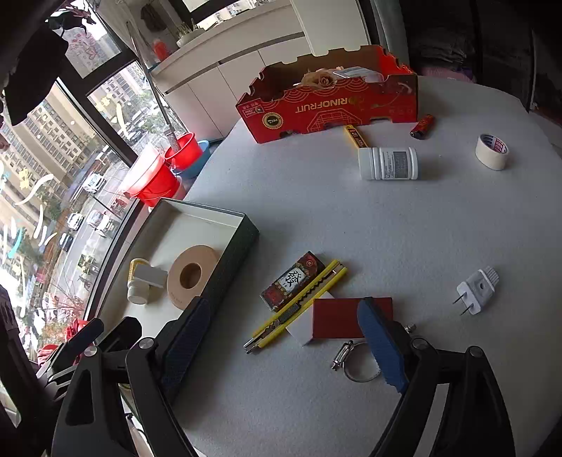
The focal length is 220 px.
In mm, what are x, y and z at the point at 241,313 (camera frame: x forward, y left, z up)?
(217, 44, -77)

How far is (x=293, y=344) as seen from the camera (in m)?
0.183

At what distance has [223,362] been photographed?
0.194 m

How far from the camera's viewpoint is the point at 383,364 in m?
0.074

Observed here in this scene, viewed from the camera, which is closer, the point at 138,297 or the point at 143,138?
the point at 138,297

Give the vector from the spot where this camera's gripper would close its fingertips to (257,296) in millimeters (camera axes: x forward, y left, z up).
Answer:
(92, 28, -22)

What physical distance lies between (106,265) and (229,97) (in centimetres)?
138.5

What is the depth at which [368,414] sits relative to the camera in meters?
0.126

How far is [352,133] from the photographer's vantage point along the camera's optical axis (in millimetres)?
285

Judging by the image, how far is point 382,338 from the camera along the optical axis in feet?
0.261

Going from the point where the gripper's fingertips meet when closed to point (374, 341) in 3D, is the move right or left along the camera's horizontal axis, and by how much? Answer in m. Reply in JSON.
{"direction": "right", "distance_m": 0.041}

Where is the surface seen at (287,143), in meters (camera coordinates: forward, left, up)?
(0.339, -0.008, 0.162)

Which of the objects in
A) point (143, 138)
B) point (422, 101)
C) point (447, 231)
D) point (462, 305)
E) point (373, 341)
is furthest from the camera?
point (143, 138)

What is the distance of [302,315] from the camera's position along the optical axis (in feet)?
0.599

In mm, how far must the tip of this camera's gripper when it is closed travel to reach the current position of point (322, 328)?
57

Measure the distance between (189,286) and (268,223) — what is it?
0.126m

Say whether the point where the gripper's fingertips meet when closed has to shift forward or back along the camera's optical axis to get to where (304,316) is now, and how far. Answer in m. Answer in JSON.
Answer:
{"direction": "forward", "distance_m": 0.053}

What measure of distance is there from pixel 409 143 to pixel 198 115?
155.7 centimetres

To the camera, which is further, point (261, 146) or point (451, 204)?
point (261, 146)

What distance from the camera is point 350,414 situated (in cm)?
13.2

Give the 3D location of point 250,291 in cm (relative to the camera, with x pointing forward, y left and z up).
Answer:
(22.7, 3.5, -5.5)

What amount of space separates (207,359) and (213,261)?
113mm

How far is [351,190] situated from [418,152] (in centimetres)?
12.0

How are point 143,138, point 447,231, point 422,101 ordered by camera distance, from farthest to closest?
point 143,138 > point 422,101 > point 447,231

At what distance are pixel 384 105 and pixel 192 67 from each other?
1322 mm

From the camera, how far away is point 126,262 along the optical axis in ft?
0.966

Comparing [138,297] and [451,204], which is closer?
[451,204]
